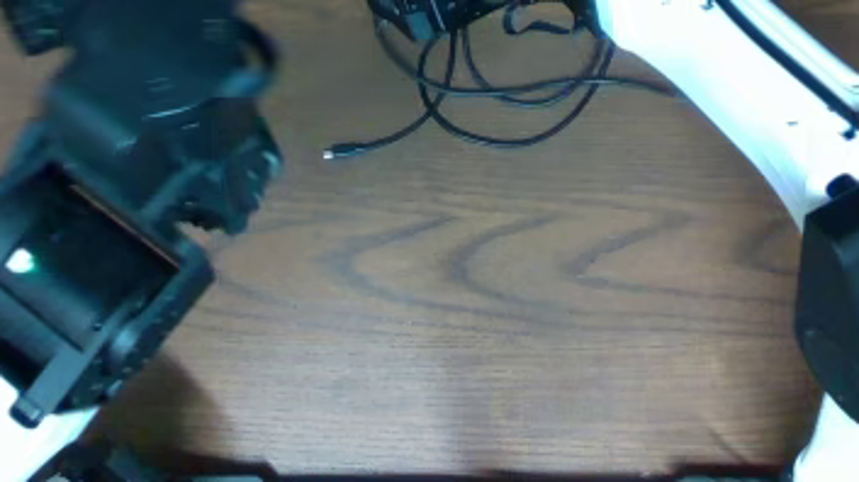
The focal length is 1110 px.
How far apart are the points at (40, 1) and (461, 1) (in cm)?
35.1
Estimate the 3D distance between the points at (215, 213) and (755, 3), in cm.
27.8
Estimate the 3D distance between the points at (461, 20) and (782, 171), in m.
0.290
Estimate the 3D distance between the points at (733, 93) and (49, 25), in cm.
31.2
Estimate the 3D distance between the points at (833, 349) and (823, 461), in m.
0.181
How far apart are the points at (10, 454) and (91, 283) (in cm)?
6.5
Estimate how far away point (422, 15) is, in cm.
76.6
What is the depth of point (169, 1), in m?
0.367
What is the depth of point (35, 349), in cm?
39.5
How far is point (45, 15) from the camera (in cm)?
47.3
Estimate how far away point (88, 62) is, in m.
0.357
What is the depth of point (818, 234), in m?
0.452
